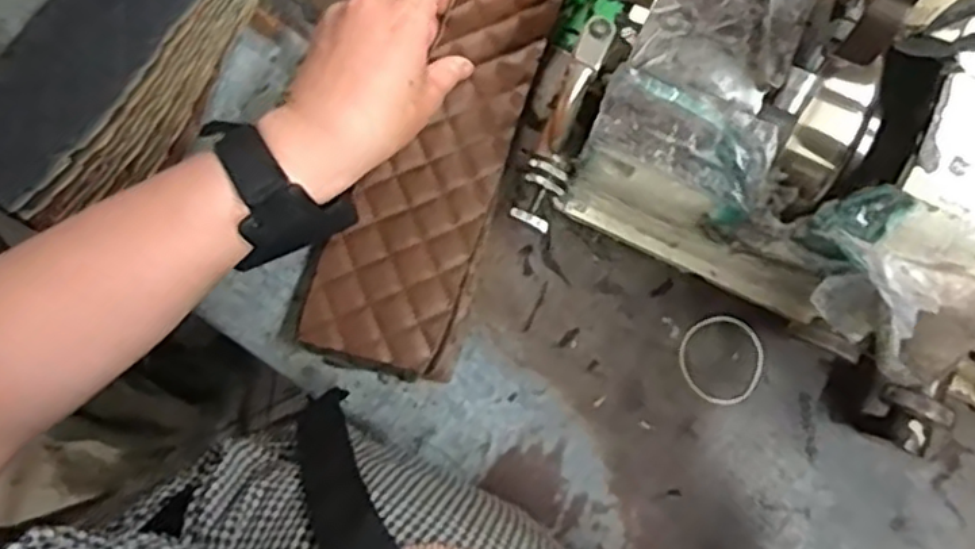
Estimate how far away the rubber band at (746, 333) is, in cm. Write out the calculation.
Edges: (720, 313), (720, 406)
Real size ≈ 5.3 cm
Size in the image = 406 - 313 = 93 px
Focal length ≈ 810 px
Depth = focal length · real size / size in the image = 810 · 5.3 / 93 = 46.2 cm
